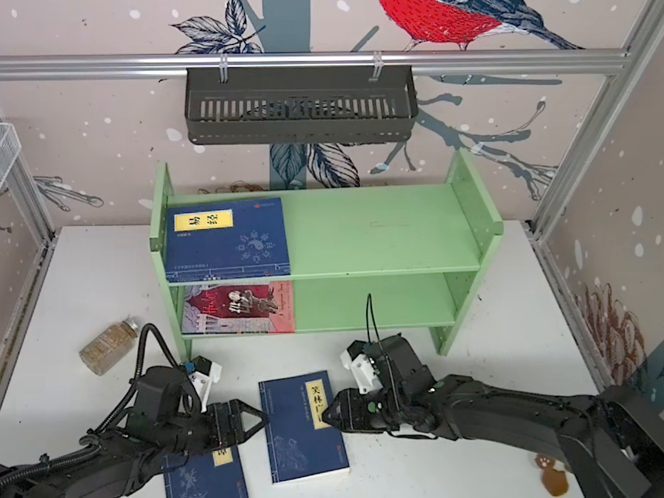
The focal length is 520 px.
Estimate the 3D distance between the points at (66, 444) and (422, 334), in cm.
67.9
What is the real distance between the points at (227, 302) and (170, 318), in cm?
11.7
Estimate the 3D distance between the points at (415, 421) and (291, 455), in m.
0.263
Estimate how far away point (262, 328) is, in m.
0.896
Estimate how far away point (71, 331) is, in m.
1.050
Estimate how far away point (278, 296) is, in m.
0.937
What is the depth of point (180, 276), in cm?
76.8
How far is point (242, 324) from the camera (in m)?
0.900
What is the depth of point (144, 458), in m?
0.653
